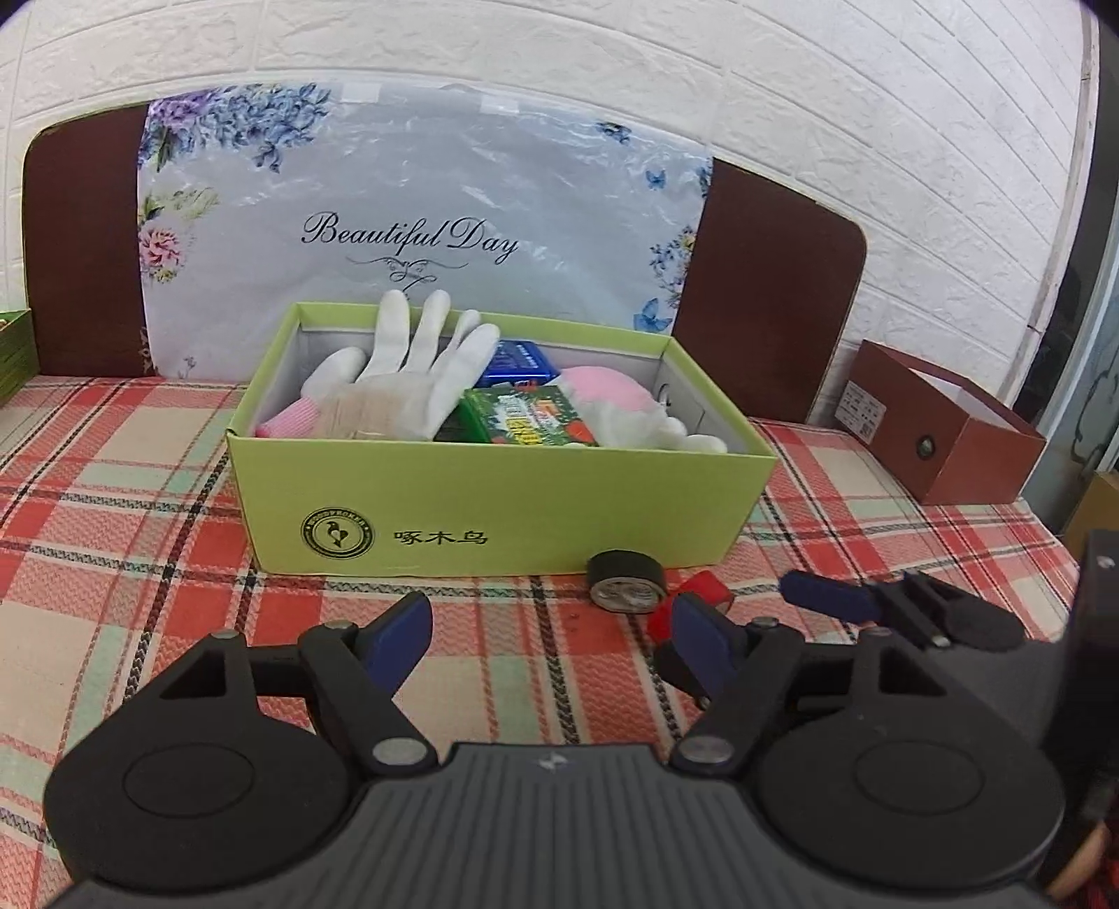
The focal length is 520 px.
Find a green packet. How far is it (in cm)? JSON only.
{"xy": [499, 414], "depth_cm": 27.1}
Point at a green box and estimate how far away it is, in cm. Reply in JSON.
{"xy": [328, 506], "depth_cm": 22.0}
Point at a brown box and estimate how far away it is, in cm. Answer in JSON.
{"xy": [950, 443], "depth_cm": 40.4}
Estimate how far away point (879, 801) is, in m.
0.04
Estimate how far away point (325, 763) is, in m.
0.05
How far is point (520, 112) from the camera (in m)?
0.33
